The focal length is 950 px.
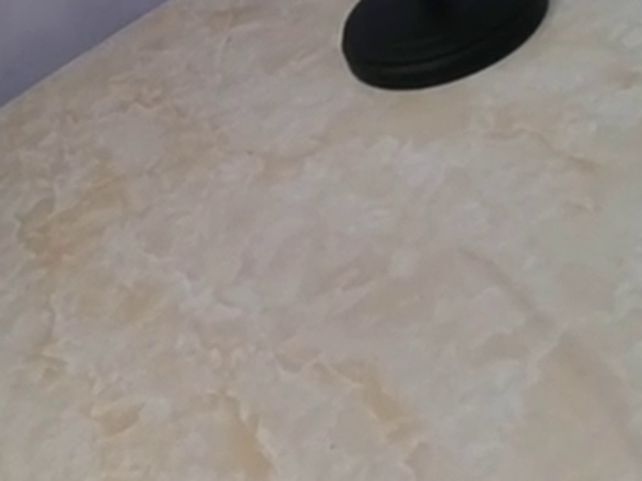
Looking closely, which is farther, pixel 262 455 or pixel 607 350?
pixel 262 455

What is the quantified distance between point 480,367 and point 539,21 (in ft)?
0.72

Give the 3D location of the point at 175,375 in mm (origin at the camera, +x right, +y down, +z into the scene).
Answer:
(-61, 57, 395)

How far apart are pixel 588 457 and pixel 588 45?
0.23m

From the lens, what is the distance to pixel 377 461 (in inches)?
12.65

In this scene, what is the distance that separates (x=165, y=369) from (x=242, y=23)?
0.30m

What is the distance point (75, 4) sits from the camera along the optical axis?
721 millimetres

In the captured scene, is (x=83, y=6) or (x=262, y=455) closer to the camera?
(x=262, y=455)

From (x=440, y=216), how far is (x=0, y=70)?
0.46 metres

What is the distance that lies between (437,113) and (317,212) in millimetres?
77

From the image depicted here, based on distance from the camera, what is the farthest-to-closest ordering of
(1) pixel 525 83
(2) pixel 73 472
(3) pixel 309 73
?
1. (3) pixel 309 73
2. (1) pixel 525 83
3. (2) pixel 73 472

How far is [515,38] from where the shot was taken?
0.47m

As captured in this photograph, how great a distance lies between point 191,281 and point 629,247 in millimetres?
197

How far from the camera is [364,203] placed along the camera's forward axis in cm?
42.8

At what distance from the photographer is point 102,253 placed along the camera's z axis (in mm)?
486

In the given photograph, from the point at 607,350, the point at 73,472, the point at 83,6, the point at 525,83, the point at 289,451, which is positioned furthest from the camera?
the point at 83,6

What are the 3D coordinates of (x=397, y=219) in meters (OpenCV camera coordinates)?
(0.033, -0.009, 0.409)

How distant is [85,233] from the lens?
0.51 m

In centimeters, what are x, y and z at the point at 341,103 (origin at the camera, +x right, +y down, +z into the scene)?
(1.1, -7.1, 49.7)

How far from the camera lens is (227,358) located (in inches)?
15.34

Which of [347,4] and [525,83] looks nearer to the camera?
[525,83]

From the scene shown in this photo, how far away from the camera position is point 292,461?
1.101 ft

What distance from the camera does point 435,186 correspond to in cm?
41.7
